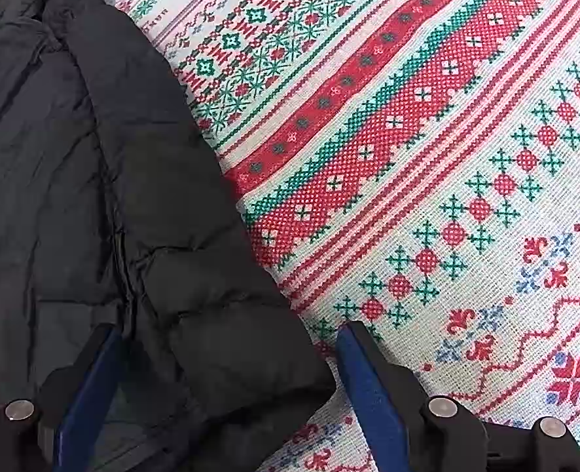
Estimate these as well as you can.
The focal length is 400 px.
Q: Please report the distance between the lens and the patterned blanket at (459, 78). Tell me briefly.
A: Roughly 129mm.
Q: Please report the distance between the lens and the spot at pixel (442, 339). Tell me briefly.
A: Roughly 112mm.
Q: Please report the distance between the lens and the spot at pixel (548, 286). Tell me briefly.
A: Roughly 102mm.
Q: Please report the distance between the lens and the spot at pixel (149, 122). Tell me briefly.
A: Roughly 160mm.
Q: Please report the distance between the lens and the spot at pixel (528, 71). Tell me briefly.
A: Roughly 118mm.
Q: Please report the distance between the lens and the spot at pixel (237, 437). Tell me briefly.
A: Roughly 113mm.
Q: does the spot at pixel (237, 452) sit further than 70mm away from the lens
Yes or no?
A: Yes
Q: Please report the distance between the lens and the spot at pixel (201, 471). Tell me briefly.
A: About 117mm from the camera.
